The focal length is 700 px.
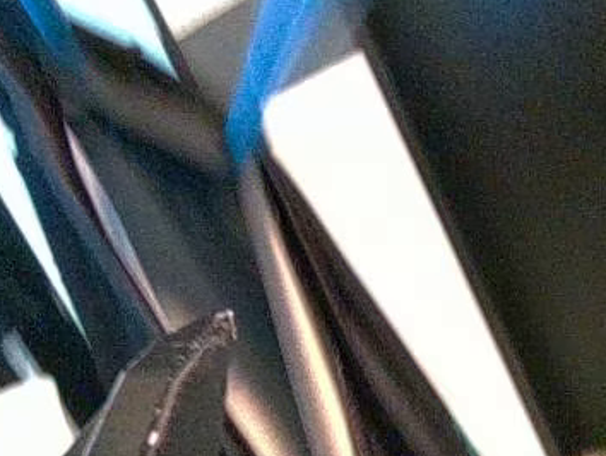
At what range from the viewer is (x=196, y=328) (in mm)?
107

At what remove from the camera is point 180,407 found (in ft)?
0.289

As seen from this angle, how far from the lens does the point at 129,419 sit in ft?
0.273

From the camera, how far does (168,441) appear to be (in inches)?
3.23

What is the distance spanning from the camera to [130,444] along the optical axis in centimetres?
8.0

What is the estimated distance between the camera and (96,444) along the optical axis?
80mm
